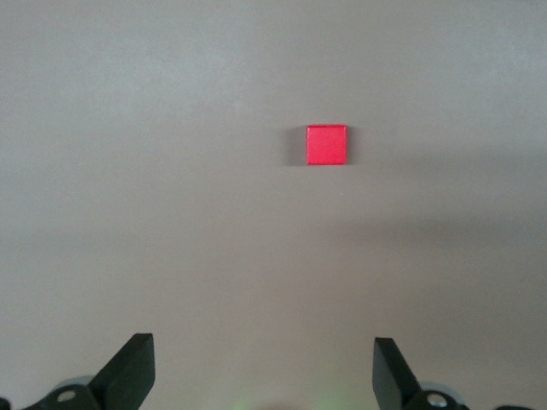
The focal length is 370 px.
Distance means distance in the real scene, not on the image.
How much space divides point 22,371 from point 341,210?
24.70 inches

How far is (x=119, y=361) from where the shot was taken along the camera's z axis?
12.5 cm

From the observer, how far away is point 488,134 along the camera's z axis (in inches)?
19.64

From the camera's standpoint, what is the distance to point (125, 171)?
55.9cm

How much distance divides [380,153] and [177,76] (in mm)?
299

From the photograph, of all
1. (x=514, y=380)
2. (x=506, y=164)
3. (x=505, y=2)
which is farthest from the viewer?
(x=514, y=380)

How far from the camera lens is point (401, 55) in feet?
1.598

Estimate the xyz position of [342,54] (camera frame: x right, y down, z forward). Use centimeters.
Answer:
(9.1, -19.9, 49.4)

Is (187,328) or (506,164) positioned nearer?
(506,164)

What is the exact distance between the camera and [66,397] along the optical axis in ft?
0.338

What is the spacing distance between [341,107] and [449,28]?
16.6cm

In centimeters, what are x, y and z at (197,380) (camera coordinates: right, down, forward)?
(-13.1, 30.4, 63.4)

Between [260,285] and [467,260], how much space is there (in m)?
0.317

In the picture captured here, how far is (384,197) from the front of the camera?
53.2 centimetres

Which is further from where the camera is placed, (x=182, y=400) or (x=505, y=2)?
(x=182, y=400)

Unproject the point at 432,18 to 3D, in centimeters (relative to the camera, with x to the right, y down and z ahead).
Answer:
(20.2, -23.8, 47.3)

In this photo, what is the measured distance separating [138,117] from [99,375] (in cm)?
47.7

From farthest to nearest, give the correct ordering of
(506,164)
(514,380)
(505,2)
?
(514,380) → (506,164) → (505,2)

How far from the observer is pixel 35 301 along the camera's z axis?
0.625 metres

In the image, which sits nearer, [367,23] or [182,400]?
[367,23]

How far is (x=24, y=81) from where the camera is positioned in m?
0.542

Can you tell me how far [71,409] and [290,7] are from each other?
0.502 metres

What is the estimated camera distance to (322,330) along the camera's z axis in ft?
1.933
